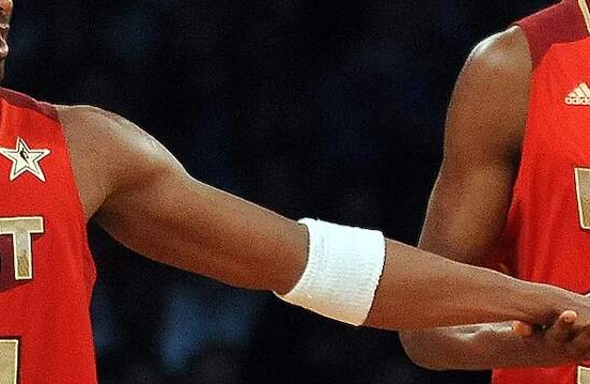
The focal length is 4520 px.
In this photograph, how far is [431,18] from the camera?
65.4ft

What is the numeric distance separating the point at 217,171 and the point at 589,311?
36.7 ft

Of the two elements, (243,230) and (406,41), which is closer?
(243,230)

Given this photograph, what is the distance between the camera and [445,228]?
9.44m

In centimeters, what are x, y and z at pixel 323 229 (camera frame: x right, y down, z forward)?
(5, 7, 866)

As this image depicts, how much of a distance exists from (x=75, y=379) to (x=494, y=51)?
1.60 m

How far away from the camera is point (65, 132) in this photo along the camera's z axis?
8419mm

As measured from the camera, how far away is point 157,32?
65.4 feet

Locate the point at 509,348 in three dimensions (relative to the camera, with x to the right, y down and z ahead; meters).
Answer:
(0.42, 0.30, 8.82)

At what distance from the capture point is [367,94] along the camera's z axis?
773 inches

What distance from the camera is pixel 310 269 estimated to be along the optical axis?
856 centimetres

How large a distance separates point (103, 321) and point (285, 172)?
1005mm

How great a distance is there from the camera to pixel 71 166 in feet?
27.3

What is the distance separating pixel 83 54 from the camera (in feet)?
64.8

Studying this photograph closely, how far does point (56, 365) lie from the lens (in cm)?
822

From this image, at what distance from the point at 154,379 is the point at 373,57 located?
237 centimetres

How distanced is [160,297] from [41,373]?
420 inches

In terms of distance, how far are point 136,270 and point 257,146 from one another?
86cm

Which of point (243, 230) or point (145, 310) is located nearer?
point (243, 230)

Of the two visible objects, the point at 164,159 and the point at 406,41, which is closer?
the point at 164,159

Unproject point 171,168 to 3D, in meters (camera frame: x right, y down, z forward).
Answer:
(-0.23, -0.04, 8.48)
